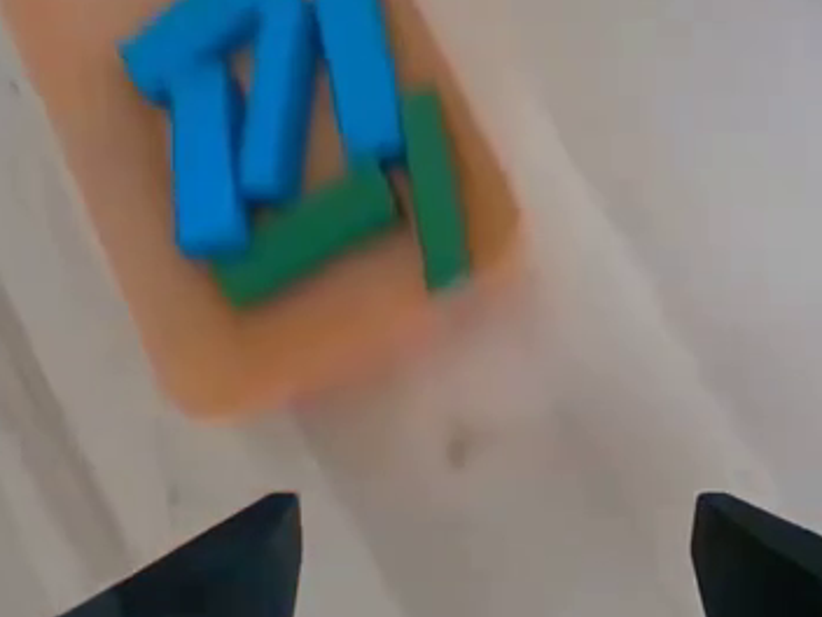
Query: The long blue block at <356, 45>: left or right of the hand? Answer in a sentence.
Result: I'm going with left.
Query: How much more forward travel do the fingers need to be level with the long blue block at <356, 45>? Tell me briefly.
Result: Roughly 21.1 cm ahead of the tips.
